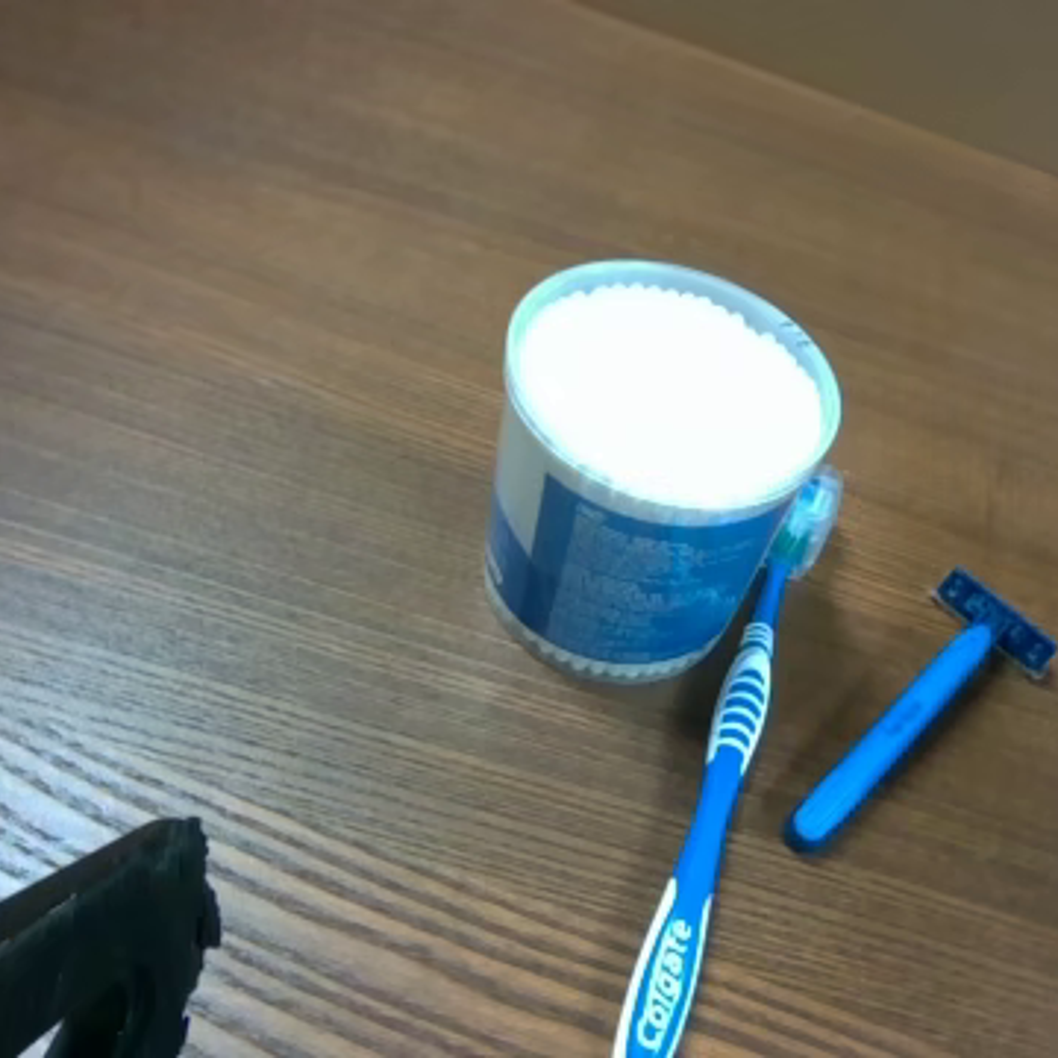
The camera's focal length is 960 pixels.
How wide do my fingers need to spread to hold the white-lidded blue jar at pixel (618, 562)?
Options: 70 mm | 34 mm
70 mm

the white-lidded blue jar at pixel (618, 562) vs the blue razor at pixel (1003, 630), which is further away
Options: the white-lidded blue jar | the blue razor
the blue razor

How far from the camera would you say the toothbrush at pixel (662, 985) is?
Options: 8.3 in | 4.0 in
8.3 in

